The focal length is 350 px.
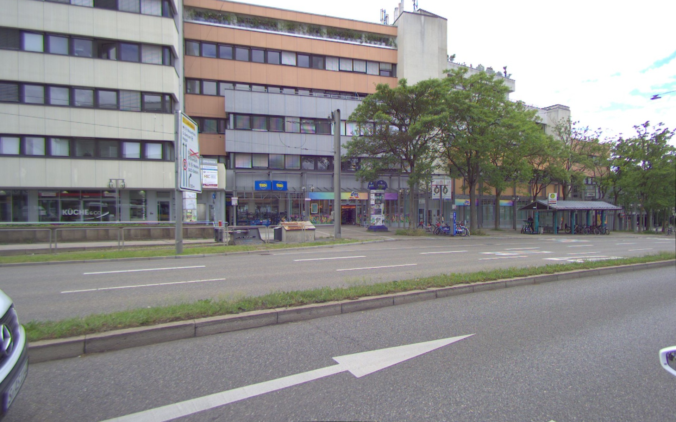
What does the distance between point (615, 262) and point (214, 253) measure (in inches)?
537

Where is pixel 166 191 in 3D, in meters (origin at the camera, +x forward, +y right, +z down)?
(31.79, -15.94, -1.92)

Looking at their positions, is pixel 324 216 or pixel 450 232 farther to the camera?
pixel 324 216

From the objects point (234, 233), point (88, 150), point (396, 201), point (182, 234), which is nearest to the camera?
point (234, 233)

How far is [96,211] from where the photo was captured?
2958 centimetres

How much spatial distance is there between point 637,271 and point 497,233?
2021cm

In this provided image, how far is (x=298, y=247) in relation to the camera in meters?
16.9

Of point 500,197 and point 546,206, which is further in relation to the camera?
point 500,197

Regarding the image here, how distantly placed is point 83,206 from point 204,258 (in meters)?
25.6

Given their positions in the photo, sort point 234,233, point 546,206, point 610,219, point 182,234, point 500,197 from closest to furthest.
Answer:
point 234,233 < point 182,234 < point 546,206 < point 500,197 < point 610,219

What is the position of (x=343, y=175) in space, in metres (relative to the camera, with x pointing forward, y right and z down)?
(37.70, 0.33, -4.01)

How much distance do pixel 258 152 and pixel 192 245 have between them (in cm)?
1971

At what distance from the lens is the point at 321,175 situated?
3705 centimetres

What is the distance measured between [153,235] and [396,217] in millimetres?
25995

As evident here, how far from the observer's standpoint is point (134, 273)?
9.07 meters

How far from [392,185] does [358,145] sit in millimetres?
12674

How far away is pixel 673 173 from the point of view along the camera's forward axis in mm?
50640

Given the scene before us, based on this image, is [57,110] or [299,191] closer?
[57,110]

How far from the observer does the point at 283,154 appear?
3616 centimetres

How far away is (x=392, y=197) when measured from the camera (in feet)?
129

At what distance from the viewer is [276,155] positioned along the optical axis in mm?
35990

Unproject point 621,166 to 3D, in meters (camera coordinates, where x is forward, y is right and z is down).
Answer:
(52.06, 42.22, -6.80)

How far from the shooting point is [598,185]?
50740 millimetres
